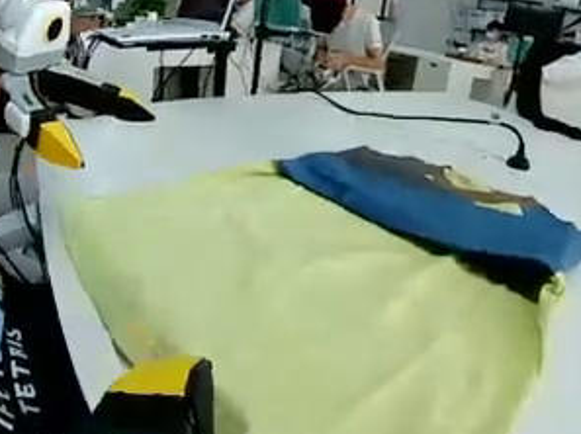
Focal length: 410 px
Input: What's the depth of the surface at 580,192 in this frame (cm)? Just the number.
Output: 47
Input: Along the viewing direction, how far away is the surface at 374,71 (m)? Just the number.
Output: 2.45
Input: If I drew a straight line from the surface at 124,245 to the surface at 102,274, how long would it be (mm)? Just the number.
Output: 39
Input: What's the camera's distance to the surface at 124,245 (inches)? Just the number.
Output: 12
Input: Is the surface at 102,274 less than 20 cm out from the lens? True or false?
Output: false
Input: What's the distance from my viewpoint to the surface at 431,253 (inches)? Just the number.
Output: 12
